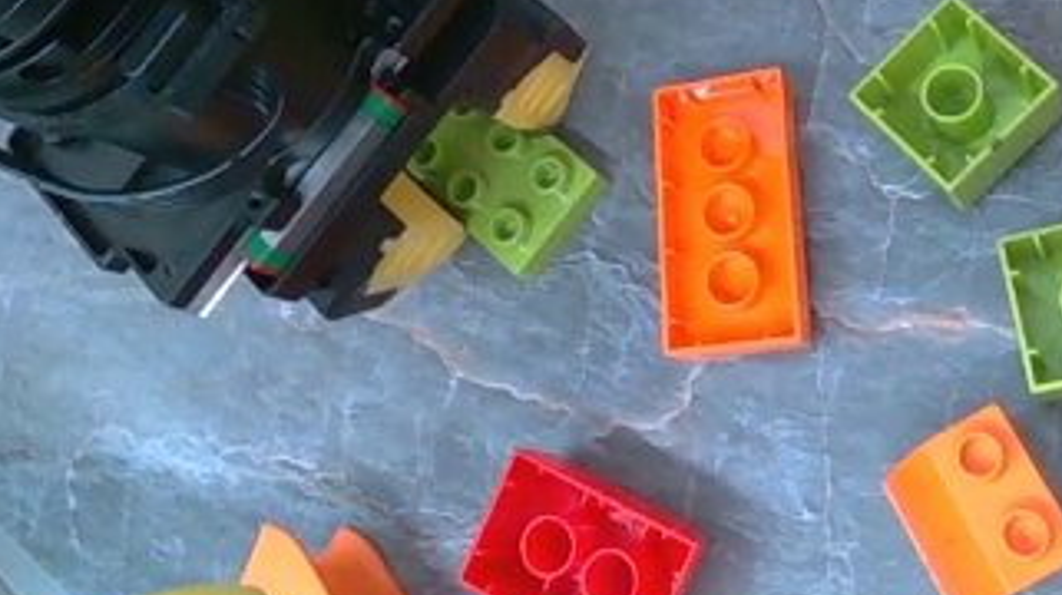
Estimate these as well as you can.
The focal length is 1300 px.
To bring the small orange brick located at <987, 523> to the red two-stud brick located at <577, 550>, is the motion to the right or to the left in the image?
left

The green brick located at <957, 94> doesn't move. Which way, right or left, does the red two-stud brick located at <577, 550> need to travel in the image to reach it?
right

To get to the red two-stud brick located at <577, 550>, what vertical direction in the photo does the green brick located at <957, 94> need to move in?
down

